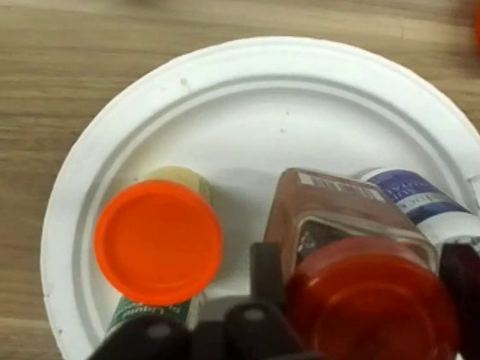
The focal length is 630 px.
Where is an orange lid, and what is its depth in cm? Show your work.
Position in the image: (157, 232)
Edges: (94, 243), (222, 243)
Size in the image = 222 − 94 = 128 px
Physical size ≈ 5.0 cm
Distance from the camera = focal length × physical size / size in the image = 630 × 5.0 / 128 = 24.6 cm
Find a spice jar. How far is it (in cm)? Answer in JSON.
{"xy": [370, 313], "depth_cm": 14.4}
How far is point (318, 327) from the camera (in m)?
0.145
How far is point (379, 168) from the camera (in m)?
0.291
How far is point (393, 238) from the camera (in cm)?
16.4
